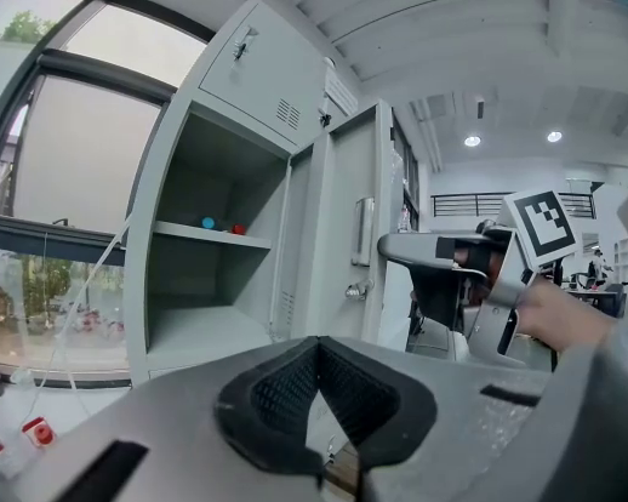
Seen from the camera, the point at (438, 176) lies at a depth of 566.7 centimeters.
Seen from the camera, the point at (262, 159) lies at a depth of 44.1 centimeters.
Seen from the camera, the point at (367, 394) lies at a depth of 6.8 centimeters.
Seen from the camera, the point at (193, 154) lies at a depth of 42.6 centimeters.
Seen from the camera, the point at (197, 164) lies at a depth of 49.2 centimeters.
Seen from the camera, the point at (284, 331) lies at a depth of 36.5 centimeters.
